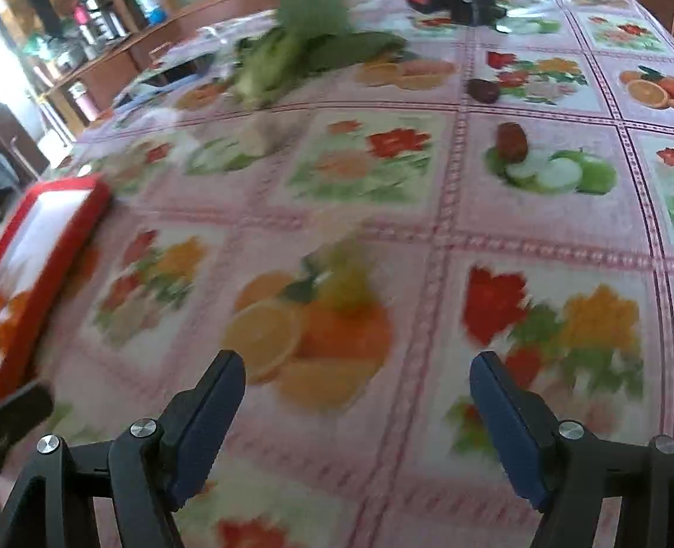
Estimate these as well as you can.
Which one is farther, camera-wise: the spot at pixel (375,84) or the spot at pixel (500,187)? Answer: the spot at pixel (375,84)
From where the camera is, is the spot at pixel (173,537) the more distant one compared to the spot at pixel (482,448)? Answer: no
Estimate, in the real 3D scene, the distance from the spot at pixel (283,184) to the spot at pixel (104,214). Answer: approx. 197 millimeters
